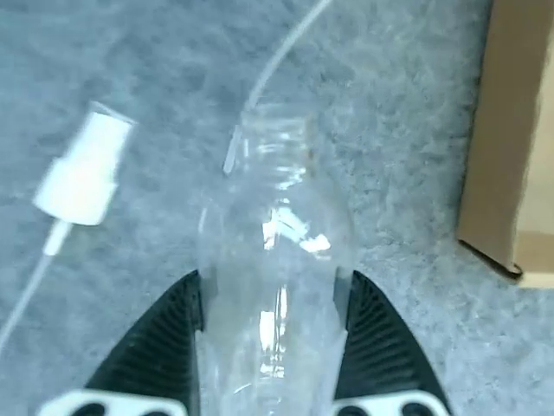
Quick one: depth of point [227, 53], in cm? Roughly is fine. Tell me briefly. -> Somewhere near 15 centimetres.
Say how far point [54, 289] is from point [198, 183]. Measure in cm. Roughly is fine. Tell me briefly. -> Straight line: 7 centimetres.
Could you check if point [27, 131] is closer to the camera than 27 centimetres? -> yes
